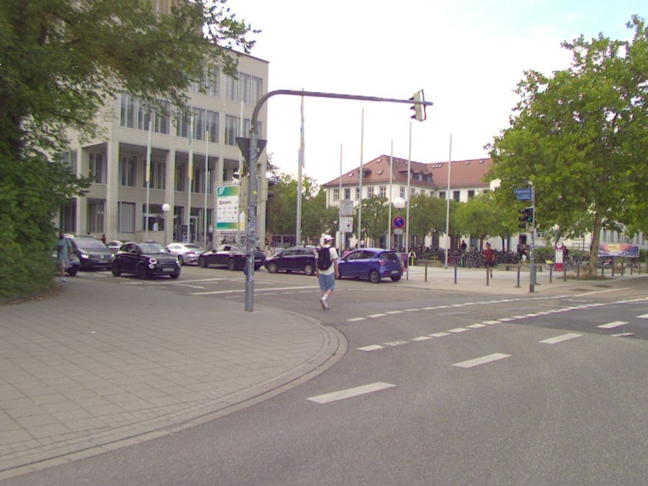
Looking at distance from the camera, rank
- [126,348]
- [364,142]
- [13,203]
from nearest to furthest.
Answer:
[126,348] < [13,203] < [364,142]

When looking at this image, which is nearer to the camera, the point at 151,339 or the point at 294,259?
the point at 151,339

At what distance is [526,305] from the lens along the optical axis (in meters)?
15.7

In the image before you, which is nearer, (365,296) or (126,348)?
(126,348)

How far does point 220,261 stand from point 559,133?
62.6 ft

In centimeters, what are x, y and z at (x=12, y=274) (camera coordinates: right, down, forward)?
(-713, 69, 1336)

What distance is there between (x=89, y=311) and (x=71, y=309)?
1.36 ft

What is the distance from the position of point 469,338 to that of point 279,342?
3368 millimetres

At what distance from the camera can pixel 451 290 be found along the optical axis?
2128cm

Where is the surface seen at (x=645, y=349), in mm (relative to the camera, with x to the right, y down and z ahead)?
(4895, 1576, 9126)

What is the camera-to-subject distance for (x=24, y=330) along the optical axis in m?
8.96

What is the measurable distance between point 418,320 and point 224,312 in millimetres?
4274

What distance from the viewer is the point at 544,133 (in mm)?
28894

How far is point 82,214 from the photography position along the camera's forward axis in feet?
168

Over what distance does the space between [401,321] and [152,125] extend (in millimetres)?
43039

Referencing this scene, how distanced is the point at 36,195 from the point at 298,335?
9.99 m

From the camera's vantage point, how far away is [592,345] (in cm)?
965

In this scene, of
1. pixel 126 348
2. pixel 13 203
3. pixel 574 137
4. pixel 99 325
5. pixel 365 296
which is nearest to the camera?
pixel 126 348

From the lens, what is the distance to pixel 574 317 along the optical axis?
13300 millimetres

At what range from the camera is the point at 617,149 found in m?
26.4

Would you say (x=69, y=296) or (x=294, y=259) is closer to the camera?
(x=69, y=296)

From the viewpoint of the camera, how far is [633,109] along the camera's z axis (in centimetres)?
2779

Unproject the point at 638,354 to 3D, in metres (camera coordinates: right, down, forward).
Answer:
(4.61, 1.58, 8.78)
